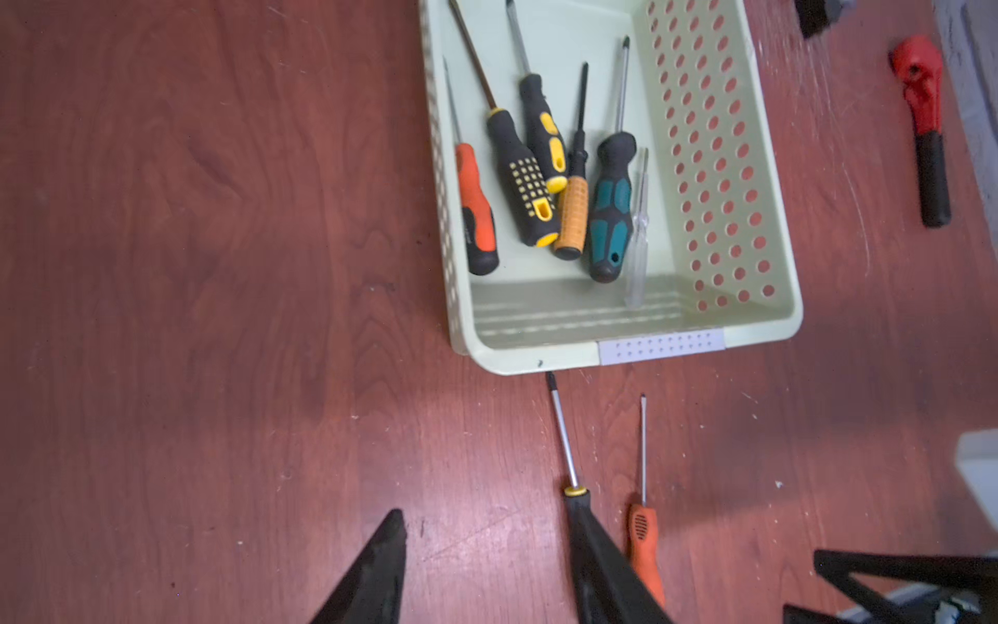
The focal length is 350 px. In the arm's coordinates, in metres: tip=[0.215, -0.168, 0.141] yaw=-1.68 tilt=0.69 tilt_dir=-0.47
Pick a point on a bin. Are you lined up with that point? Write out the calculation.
Bin: pixel (712, 162)
Spot straight below the gripper: (429, 444)
Offset right in the image ≈ 0.201 m
Offset up in the image ≈ 0.186 m
Image right, in the arm's axes = (cos(yaw), sin(yaw)) = (cos(-1.68), sin(-1.68)) = (-0.109, -0.994)
Image up, in the arm's axes = (-sin(yaw), cos(yaw)) = (0.994, -0.109)
Move = offset right × image right + offset up × image up = 0.201 × (-0.109, -0.994) + 0.186 × (0.994, -0.109) = (0.163, -0.220) m
New position = tip + move = (0.215, -0.168) + (0.163, -0.220) = (0.378, -0.388) m
Length of the move = √(0.163² + (-0.220)²) = 0.274 m
Lined up (within 0.02 m)? 0.274 ≥ 0.02, so no
